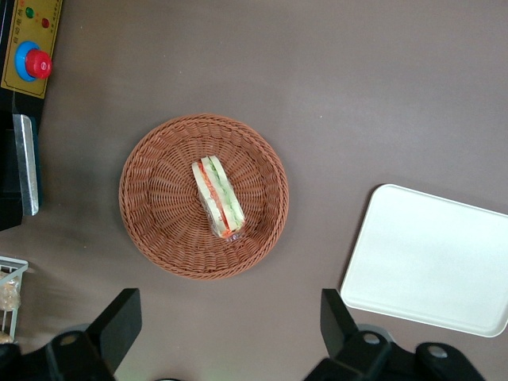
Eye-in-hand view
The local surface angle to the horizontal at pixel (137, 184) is 57°.
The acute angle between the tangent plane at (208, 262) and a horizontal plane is 48°.
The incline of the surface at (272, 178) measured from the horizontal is 63°.
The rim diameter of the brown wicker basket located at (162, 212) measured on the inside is 267 mm.
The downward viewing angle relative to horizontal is 80°.
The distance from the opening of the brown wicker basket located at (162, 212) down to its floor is 48 mm.
